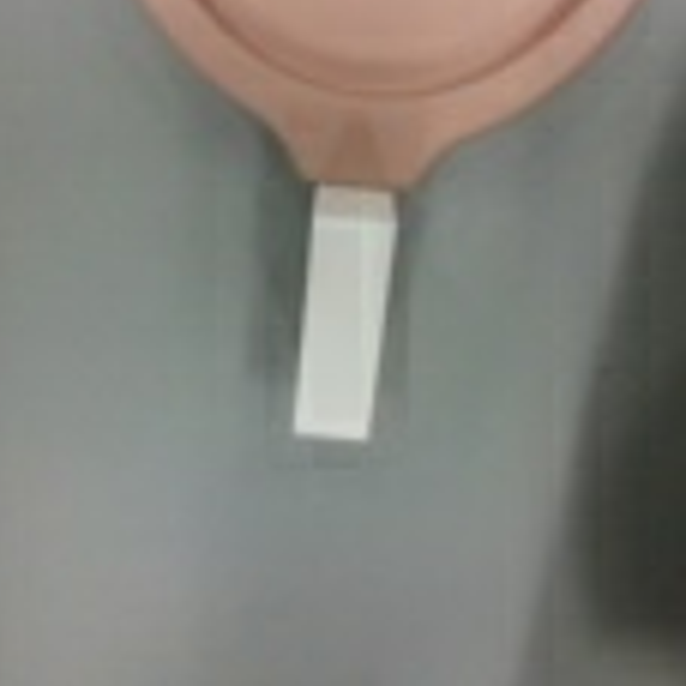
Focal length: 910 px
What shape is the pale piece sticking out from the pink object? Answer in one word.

Rectangular

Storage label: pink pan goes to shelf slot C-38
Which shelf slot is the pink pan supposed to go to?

The pink pan should go to shelf slot C-38.

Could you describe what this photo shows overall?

A pink, rounded object that looks like a pan is partly visible at the top, with a pale, straight handle-like piece extending down from it. The background is a plain grey-green surface, with a blurry dark area along the right side. The picture is soft and low in detail.

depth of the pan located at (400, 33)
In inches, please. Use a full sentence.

The range from the camera to the pan located at (400, 33) is 8.9in.

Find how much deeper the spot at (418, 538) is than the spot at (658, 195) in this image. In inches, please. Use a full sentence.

The distance from the camera to the spot at (418, 538) exceeds that to the spot at (658, 195) by 1.7in.

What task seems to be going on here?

It isn't certain, but the camera may be lined up to pick up the pink pan-like object.

